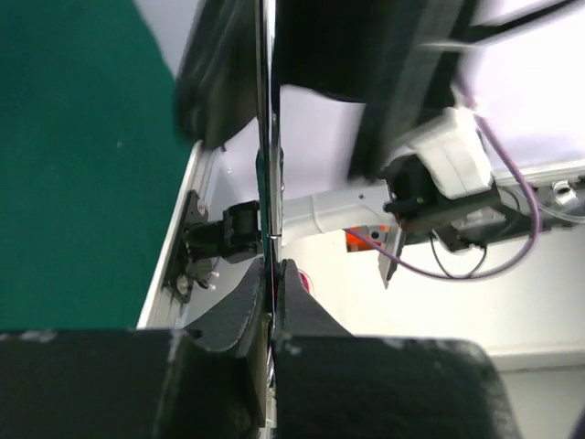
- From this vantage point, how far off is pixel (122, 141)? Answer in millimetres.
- About 473 millimetres.
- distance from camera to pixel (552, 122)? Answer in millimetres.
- About 712 millimetres.
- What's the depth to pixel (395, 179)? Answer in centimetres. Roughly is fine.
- About 47 centimetres.
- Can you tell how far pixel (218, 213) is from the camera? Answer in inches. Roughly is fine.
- About 30 inches.
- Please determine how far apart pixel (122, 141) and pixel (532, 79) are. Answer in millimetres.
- About 687 millimetres.
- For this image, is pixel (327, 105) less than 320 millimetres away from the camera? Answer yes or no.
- No.
